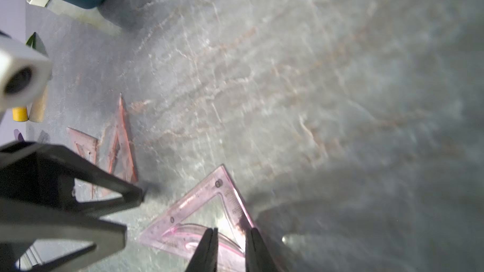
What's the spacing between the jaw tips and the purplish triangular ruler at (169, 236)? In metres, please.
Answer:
Approximately 0.073 m
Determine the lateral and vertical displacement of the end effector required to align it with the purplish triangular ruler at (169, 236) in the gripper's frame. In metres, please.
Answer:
Left by 0.049 m, down by 0.042 m
